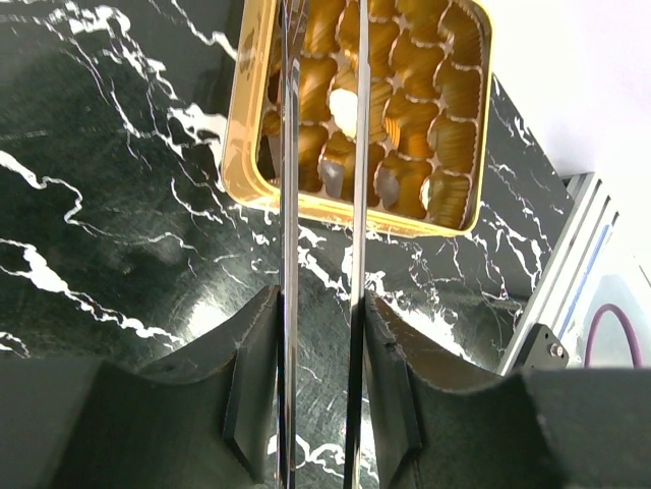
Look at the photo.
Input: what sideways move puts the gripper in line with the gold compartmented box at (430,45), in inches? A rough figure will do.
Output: It's 3 inches to the right.
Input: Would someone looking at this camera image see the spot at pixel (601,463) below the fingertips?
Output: Yes.
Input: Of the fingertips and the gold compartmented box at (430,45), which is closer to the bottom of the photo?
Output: The fingertips are closer to the bottom edge than the gold compartmented box at (430,45).
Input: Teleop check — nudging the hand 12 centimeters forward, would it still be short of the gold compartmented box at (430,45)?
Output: Yes.
